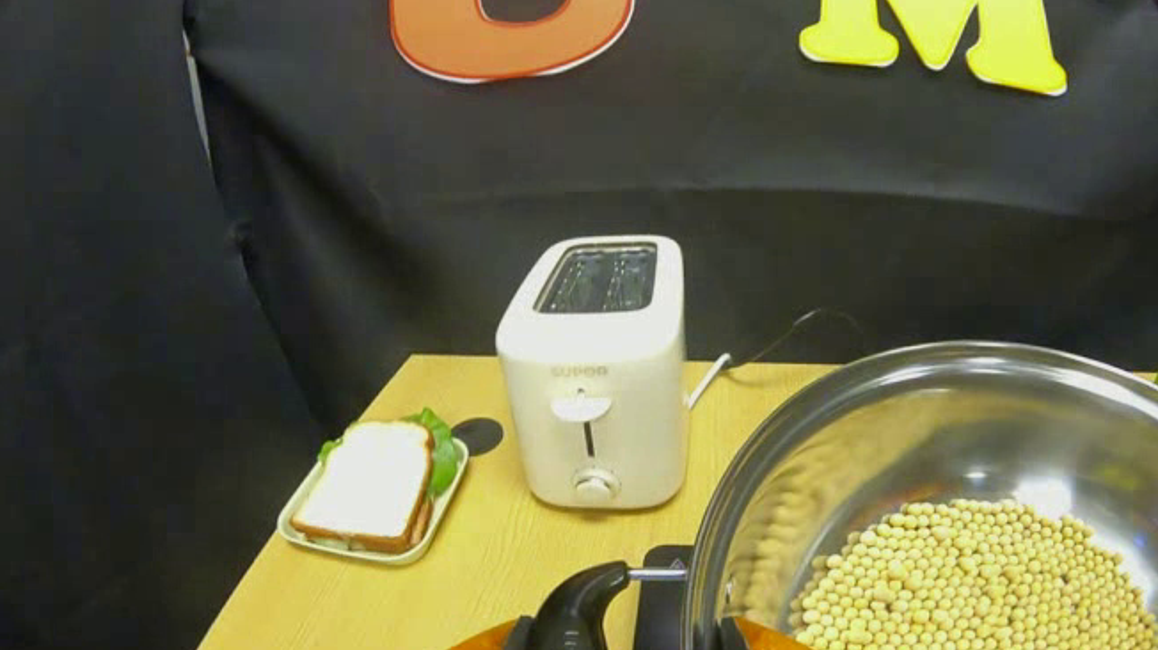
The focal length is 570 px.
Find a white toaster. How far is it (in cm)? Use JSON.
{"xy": [590, 325], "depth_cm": 35.0}
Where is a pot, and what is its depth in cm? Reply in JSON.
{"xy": [954, 418], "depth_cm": 21.6}
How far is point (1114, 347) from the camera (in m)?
0.597
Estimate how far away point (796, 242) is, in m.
0.602
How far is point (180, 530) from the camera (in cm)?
50.8
